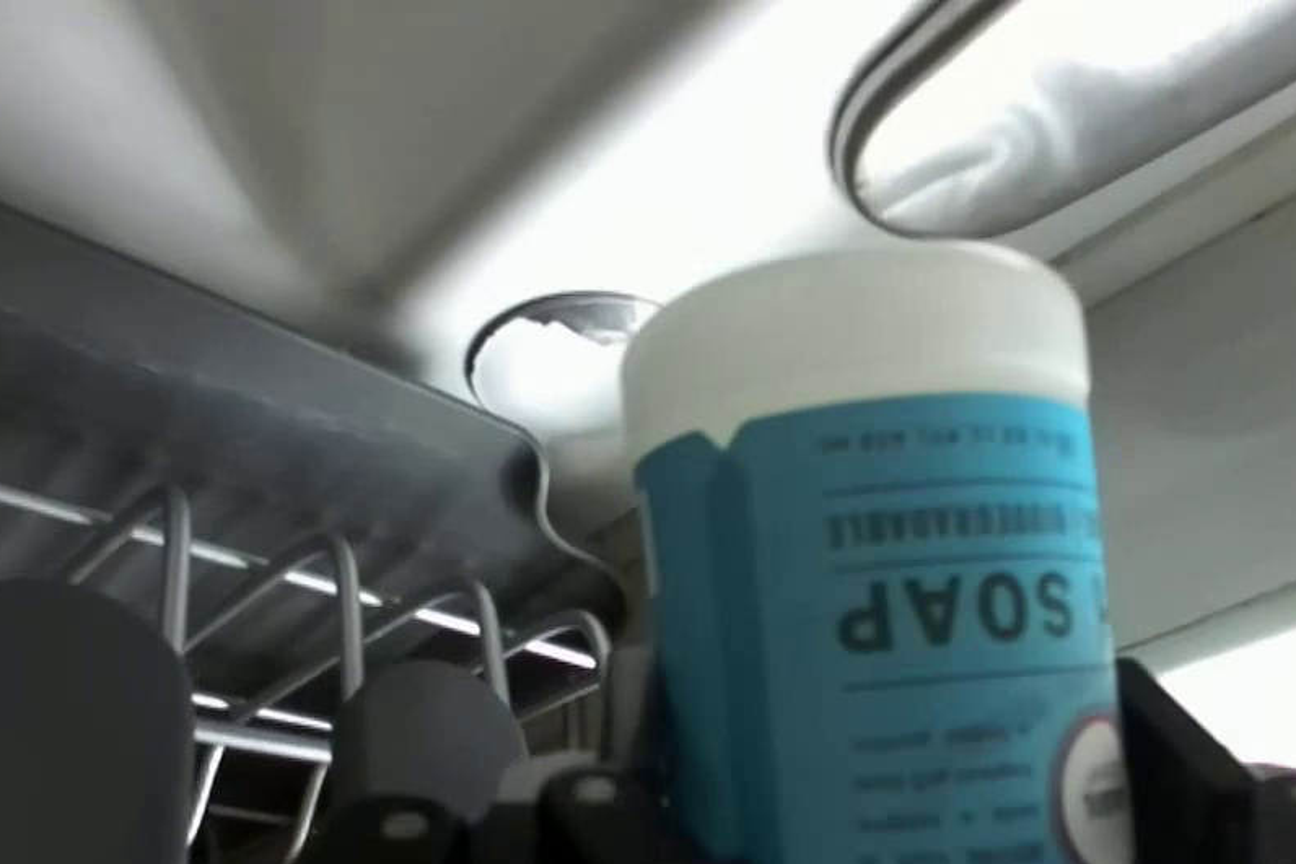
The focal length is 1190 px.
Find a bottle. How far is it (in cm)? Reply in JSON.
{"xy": [853, 384], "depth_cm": 13.9}
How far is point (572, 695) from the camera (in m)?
0.30
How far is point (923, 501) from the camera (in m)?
0.14
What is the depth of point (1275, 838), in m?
0.11
